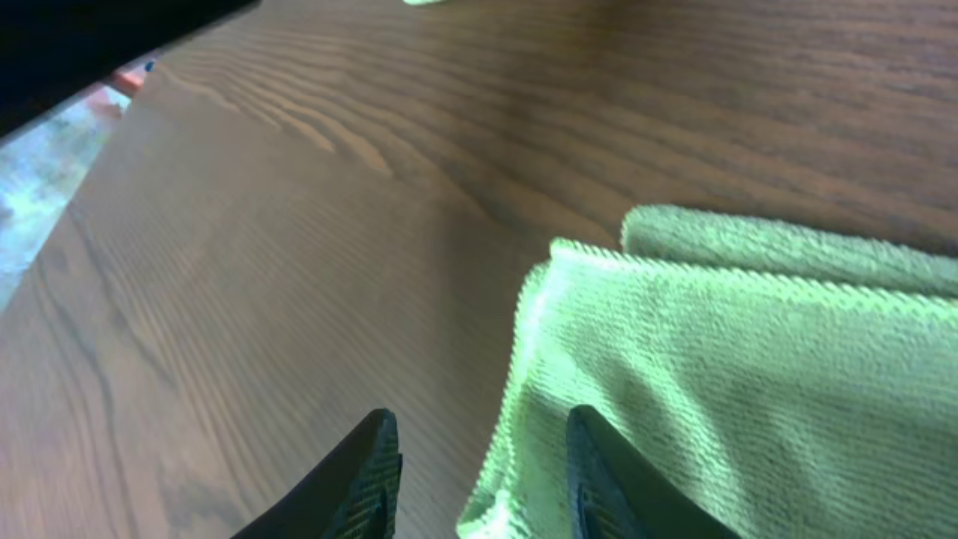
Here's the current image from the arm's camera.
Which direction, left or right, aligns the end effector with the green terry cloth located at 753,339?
Right.
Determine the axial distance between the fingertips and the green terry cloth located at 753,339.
About 49 millimetres.
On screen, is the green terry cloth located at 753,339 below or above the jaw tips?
Above.
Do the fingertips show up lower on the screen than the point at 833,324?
Yes.
